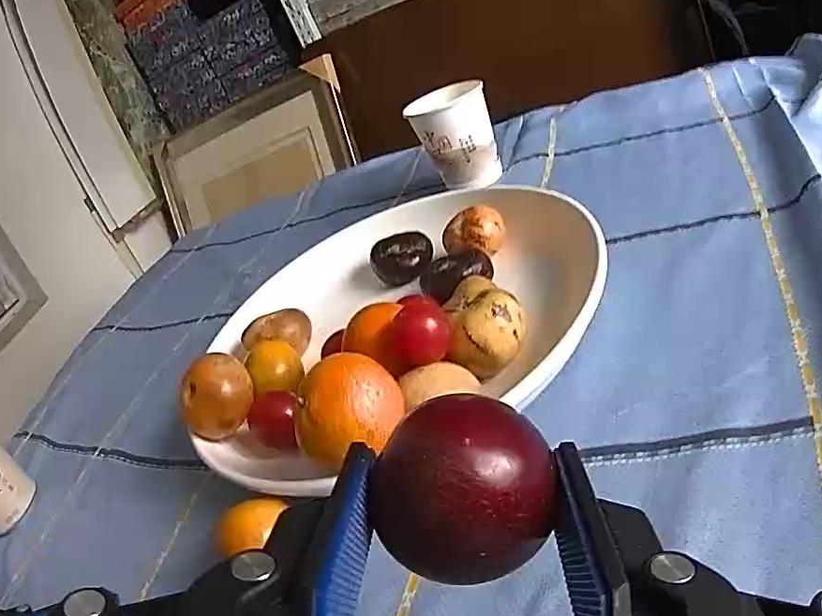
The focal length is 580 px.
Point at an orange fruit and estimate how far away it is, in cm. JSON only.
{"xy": [349, 399], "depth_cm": 21.3}
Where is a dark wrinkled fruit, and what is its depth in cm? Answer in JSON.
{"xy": [401, 255], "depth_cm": 38.6}
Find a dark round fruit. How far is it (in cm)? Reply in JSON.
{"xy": [463, 475], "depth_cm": 10.1}
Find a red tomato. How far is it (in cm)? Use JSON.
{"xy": [271, 420], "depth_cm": 28.0}
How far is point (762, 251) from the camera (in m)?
0.29
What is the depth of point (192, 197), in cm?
152.4
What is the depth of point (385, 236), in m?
0.43
